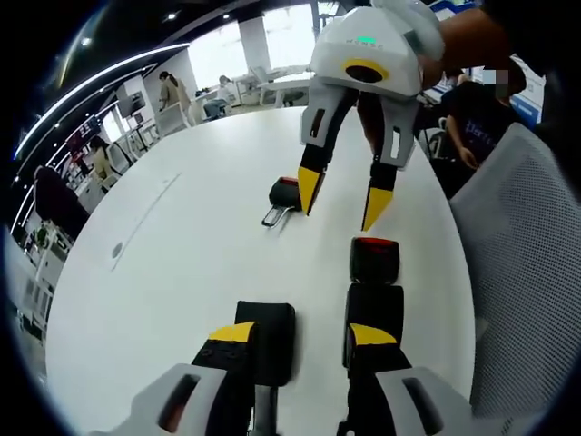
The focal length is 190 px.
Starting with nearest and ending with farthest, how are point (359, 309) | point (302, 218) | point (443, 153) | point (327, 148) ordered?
point (359, 309)
point (327, 148)
point (302, 218)
point (443, 153)

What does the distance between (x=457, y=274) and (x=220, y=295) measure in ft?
0.937

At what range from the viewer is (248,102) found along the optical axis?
8.006ft

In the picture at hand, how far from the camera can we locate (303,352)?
15.5cm

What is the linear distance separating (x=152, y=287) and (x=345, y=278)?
0.862 feet

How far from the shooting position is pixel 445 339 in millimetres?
135

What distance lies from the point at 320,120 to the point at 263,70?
208.7cm

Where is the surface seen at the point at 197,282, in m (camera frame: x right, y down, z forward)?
(-0.128, 0.063, 0.212)

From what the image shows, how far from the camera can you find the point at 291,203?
255 millimetres

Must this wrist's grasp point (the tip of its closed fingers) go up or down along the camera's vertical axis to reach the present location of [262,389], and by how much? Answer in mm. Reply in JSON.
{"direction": "down", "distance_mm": 85}

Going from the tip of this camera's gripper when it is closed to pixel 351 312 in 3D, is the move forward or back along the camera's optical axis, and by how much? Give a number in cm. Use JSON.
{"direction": "forward", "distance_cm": 3.0}

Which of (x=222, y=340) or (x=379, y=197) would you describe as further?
(x=379, y=197)

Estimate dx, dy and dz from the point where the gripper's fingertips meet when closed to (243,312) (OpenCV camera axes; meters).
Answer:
(-0.052, 0.010, 0.035)

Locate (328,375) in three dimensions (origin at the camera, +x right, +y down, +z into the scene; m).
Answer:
(0.025, 0.129, 0.139)

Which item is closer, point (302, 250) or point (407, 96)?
point (407, 96)

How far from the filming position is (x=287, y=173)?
0.323 metres

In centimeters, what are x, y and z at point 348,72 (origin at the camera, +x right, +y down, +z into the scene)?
(3.7, -12.2, 10.7)

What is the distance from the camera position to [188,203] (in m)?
0.313

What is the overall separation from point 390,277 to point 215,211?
0.865ft

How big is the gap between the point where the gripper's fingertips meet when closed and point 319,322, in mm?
65

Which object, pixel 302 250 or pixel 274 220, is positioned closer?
pixel 302 250

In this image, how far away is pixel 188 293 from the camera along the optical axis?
0.668 feet

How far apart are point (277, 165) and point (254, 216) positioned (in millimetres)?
127

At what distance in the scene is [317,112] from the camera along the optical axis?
155mm

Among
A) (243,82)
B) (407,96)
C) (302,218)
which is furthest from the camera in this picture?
(243,82)

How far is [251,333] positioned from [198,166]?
0.430 metres

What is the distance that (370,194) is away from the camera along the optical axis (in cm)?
16.7
